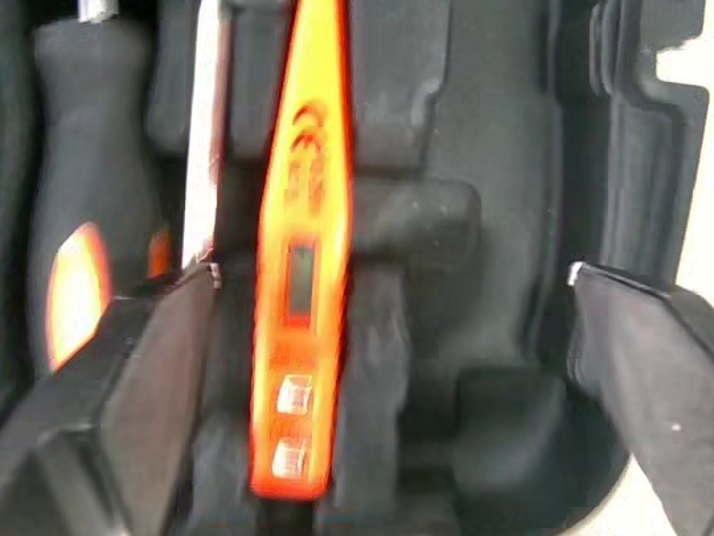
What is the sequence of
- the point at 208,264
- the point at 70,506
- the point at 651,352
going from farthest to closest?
the point at 208,264 > the point at 651,352 > the point at 70,506

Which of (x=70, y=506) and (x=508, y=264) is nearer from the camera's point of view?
(x=70, y=506)

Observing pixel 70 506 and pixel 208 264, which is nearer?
pixel 70 506

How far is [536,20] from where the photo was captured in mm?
113

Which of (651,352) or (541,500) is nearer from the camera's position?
(651,352)

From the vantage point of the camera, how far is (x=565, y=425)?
0.116 m

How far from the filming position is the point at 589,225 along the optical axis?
0.112 metres

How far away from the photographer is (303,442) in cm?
10.2

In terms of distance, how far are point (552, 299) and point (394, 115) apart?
57 millimetres

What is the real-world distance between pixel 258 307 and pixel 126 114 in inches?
1.67

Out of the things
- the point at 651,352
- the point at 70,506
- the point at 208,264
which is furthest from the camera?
the point at 208,264

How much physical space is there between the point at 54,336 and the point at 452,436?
85mm

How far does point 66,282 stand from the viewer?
0.090m

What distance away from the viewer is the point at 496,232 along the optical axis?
0.392 ft

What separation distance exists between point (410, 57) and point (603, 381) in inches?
2.69

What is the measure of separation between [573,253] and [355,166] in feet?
0.175

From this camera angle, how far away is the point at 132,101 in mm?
94

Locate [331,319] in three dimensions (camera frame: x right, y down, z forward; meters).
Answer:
(-0.005, 0.010, 0.100)

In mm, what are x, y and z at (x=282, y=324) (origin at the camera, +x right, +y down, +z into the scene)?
(-14, 11, 99)

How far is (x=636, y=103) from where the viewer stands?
0.101 metres

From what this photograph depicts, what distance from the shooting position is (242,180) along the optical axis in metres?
0.101

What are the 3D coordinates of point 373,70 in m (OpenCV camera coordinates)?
(0.003, -0.036, 0.095)

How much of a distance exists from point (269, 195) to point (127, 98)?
0.031 metres
